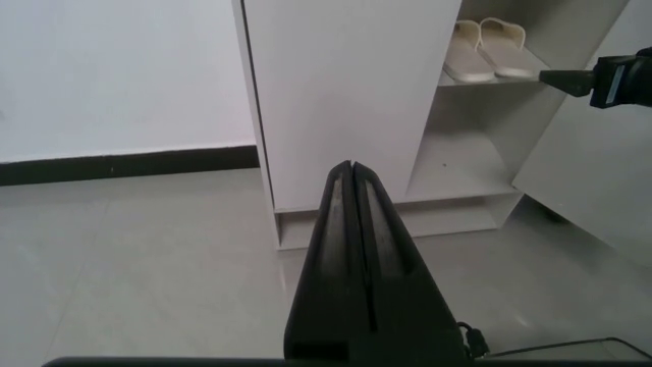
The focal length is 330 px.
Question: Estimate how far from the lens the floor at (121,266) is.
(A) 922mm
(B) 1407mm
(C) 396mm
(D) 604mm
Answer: D

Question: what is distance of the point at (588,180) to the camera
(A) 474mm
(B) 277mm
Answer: A

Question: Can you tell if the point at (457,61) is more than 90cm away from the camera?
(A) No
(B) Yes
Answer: A

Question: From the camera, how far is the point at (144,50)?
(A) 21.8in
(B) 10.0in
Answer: A

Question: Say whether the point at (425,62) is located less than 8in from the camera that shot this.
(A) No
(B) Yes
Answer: A

